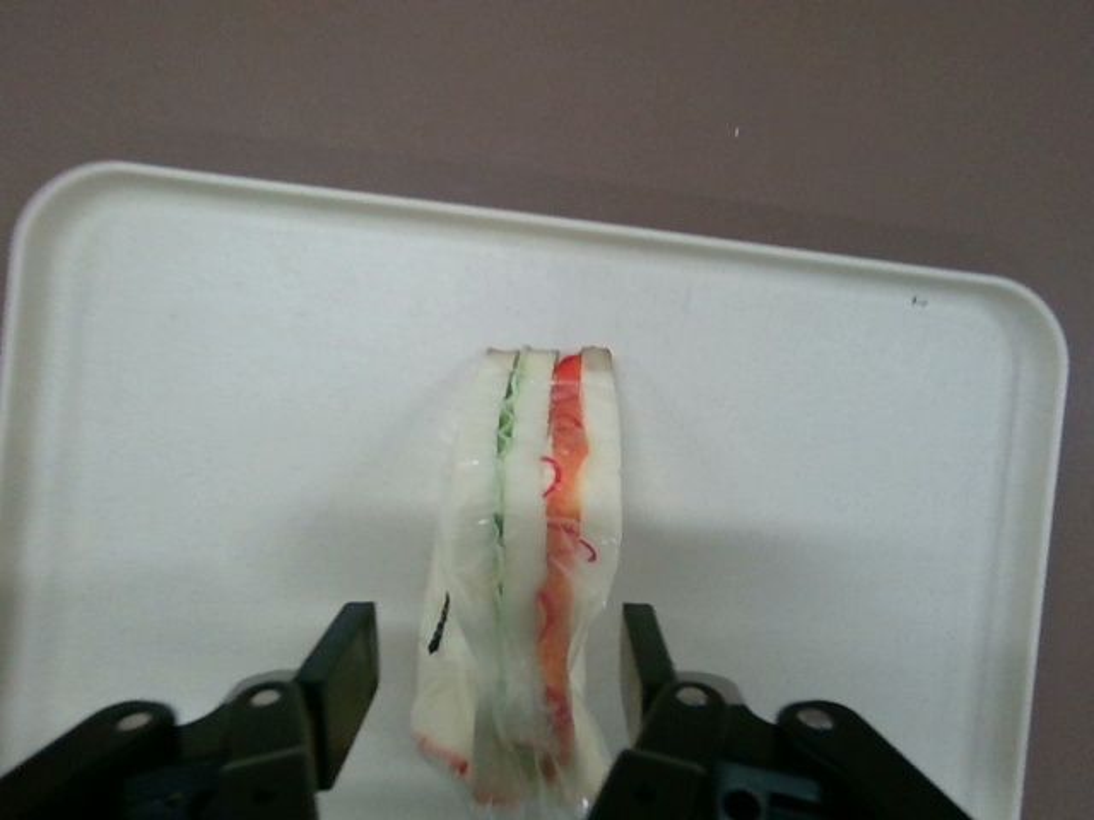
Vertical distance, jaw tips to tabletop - 3 inches
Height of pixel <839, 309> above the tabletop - 0 inches
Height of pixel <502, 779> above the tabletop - 3 inches
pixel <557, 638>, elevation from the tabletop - 3 inches
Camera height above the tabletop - 10 inches
